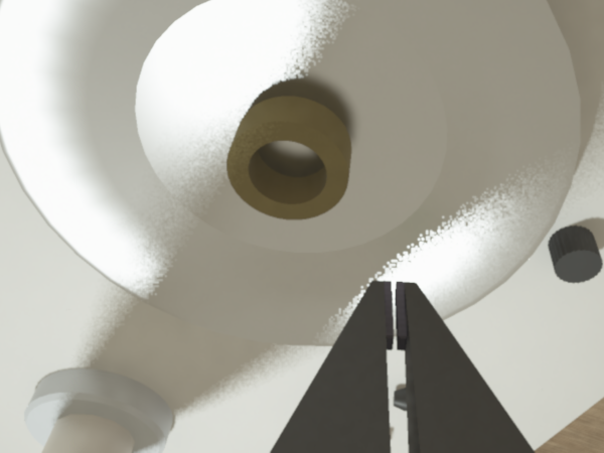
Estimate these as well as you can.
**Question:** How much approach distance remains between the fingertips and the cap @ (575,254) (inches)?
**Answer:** 4.2 in forward.

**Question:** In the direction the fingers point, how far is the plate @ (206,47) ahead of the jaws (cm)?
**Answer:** That'd be 11.7 cm.

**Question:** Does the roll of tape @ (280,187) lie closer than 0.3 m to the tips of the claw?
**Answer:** Yes

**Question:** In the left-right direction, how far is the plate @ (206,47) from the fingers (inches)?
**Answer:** About 2.7 in left, I think.

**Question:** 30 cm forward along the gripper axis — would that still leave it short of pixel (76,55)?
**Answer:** No

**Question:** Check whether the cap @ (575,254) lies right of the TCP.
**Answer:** Yes

